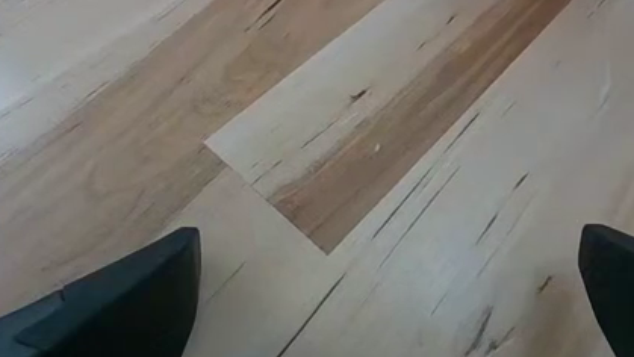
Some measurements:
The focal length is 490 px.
closest to cam between pixel (341,5) and pixel (59,189)?
Answer:
pixel (59,189)
What's farther from the viewpoint: pixel (619,29) or pixel (369,332)?
Answer:
pixel (619,29)
What's the distance from my viewpoint to pixel (459,112)?
Answer:
approx. 139 mm
How much distance separates the camera from pixel (121,338)?
Answer:
approx. 78 mm
What distance is pixel (572,229) from the camera at?
Answer:
approx. 124 mm
